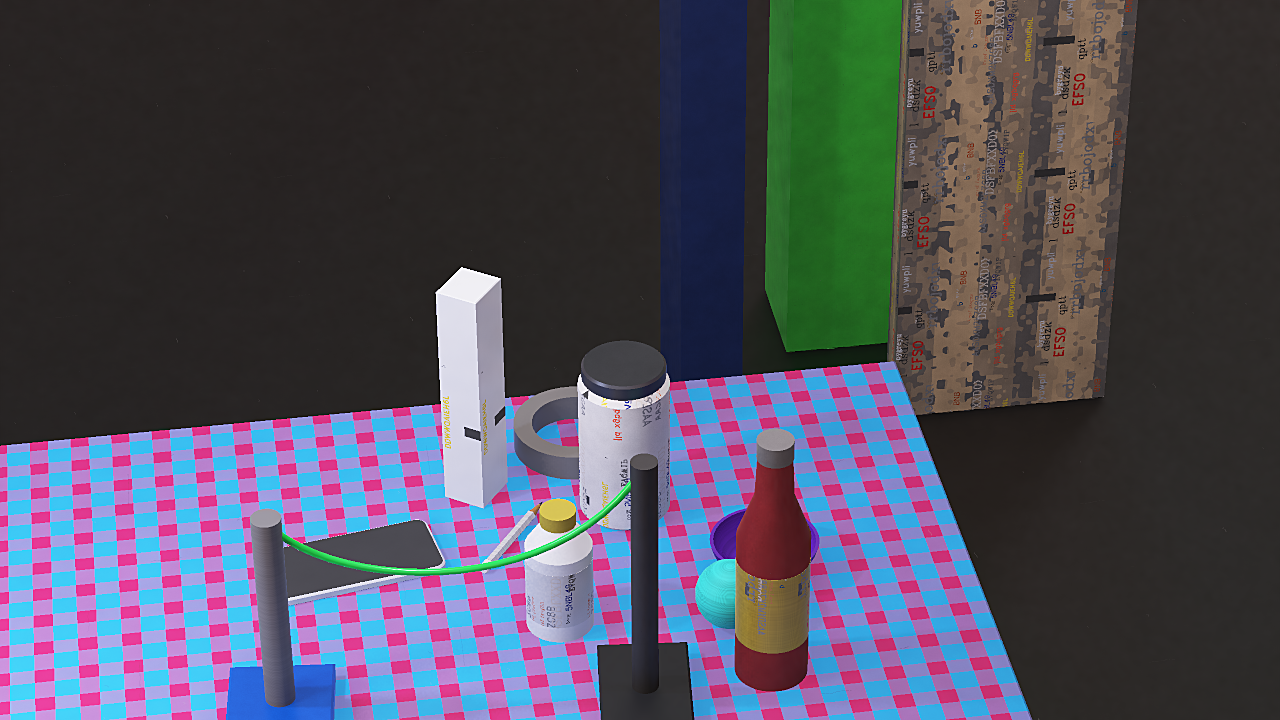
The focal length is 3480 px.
How far off is the phone at column 364, row 548 from whoever took this picture in feet? Answer: roughly 9.8 ft
How far off is the jar at column 621, row 425 from whoever took this picture in feet? Answer: roughly 9.6 ft
How far off is the bottle at column 559, row 577 from whoever took this picture in feet? Answer: roughly 9.3 ft
How far off is the pencil at column 512, row 536 from whoever took this picture in feet? Answer: roughly 9.8 ft
How far off is the spot at pixel column 939, row 539 from whoever took this picture in feet? Answer: roughly 9.8 ft
How far off is the spot at pixel column 100, row 182 from whoever took this picture in feet? Answer: roughly 16.7 ft
